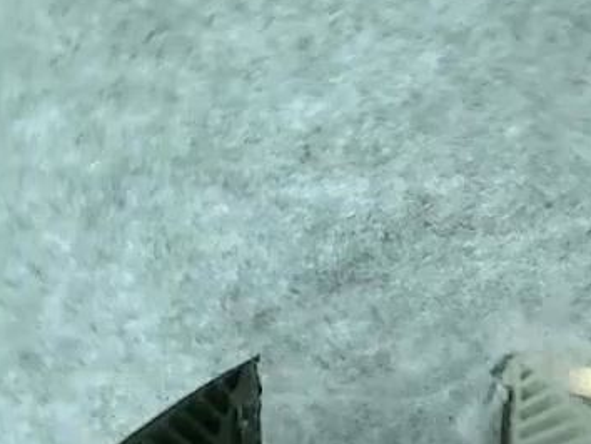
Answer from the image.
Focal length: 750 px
Give me the range from the camera to the surface at [424, 64]. Reply in plain English.
About 0.133 meters from the camera.
Q: distance between the surface at [122, 396] and the surface at [366, 15]? Reply in plain English.
About 0.089 meters apart.
depth from camera for the surface at [378, 55]
Reply in plain English.
Estimated at 0.132 meters.
